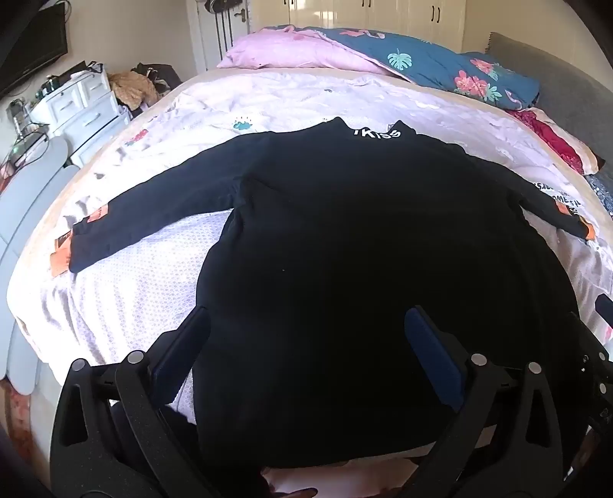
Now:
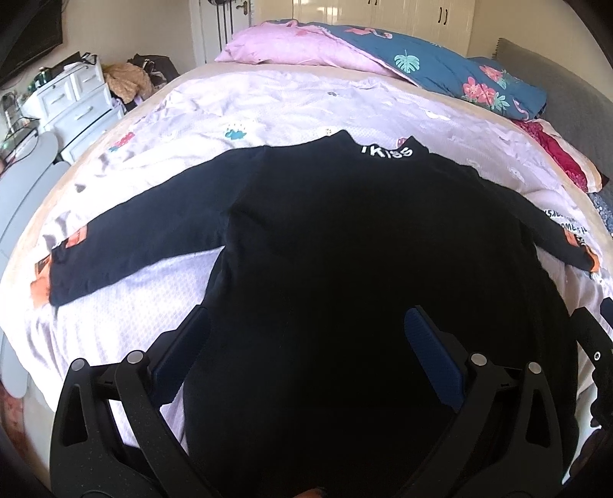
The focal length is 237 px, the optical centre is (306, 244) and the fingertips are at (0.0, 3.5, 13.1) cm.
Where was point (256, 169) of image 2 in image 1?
[262, 149]
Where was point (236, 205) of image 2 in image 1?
[247, 174]
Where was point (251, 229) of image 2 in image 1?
[261, 188]
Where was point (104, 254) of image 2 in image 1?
[126, 222]
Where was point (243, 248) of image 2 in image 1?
[254, 203]
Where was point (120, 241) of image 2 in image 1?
[141, 210]
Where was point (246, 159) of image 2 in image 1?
[254, 142]
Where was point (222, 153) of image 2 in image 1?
[232, 138]
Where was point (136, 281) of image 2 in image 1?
[157, 237]
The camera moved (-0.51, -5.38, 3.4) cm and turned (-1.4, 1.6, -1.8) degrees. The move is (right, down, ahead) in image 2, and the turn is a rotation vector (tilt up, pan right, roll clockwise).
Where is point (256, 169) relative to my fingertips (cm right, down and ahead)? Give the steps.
Same point in image 1: (262, 149)
Lens distortion: too large to triangulate
Depth: about 27.9 cm
Right of the camera: about -6.2 cm
Down from the camera: about -9.3 cm
From the fingertips = (right, down, depth) - fingertips = (-6.2, -9.3, 27.9) - (0.0, 3.5, 13.1) = (-6.2, -12.8, 14.8) cm
Would closing now pinch that exact spot? no
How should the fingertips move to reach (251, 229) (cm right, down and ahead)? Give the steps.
Same point in image 1: (261, 188)
Lens distortion: small
Without the rotation = (261, 188) rotated by (1.4, -1.6, 1.8) degrees = (256, 180)
Disparity in y = 180 - 229 = -49 px
Pixels from centre = 180 - 244 = -64 px
Depth = (focal length * move down - pixels from centre * move ahead) / disparity = (237 * (-5.38) - (-64) * 3.4) / (-49) = (-1275.06 - (-217.6)) / (-49) = -1057.46 / (-49) = 21.6 cm
Right of the camera = (x - centre x) * depth / focal length = (251 - 306) * 21.6 / 237 = -5.0 cm
Down from the camera = (y - centre y) * depth / focal length = (229 - 244) * 21.6 / 237 = -1.4 cm
From the fingertips = (right, down, depth) - fingertips = (-5.0, -1.4, 21.6) - (0.0, 3.5, 13.1) = (-5.0, -4.9, 8.5) cm
Would closing now pinch that exact spot? no
